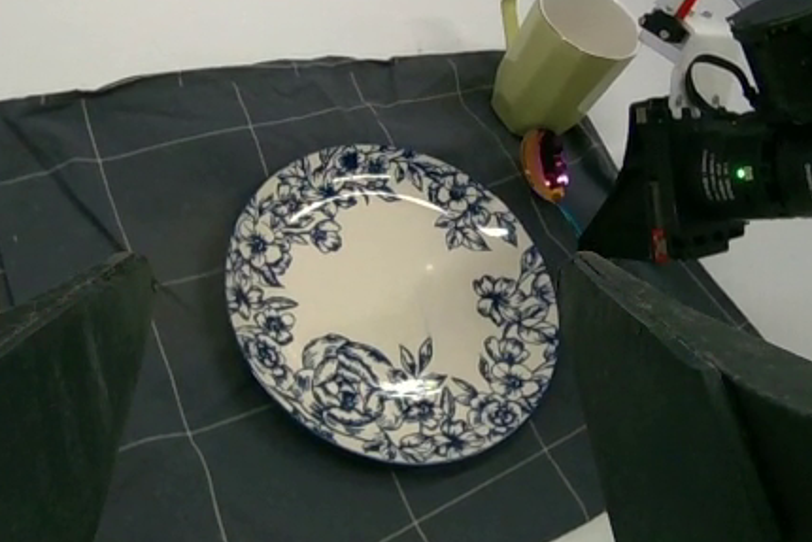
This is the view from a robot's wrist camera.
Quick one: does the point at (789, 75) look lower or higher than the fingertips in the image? higher
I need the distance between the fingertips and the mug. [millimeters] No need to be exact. 412
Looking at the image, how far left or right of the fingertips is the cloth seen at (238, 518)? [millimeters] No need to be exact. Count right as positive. -67
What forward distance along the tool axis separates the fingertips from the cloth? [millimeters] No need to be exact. 18
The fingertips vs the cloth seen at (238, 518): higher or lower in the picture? higher
